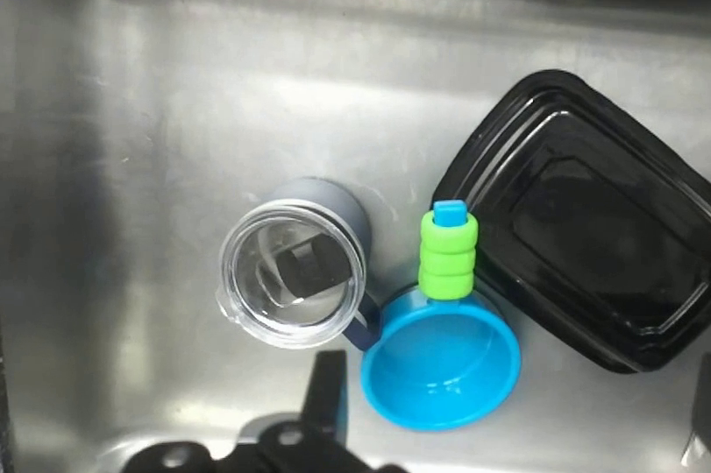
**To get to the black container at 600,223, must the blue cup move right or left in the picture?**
Right.

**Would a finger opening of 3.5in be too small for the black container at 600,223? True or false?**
True.

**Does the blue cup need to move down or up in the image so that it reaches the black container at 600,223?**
Up.

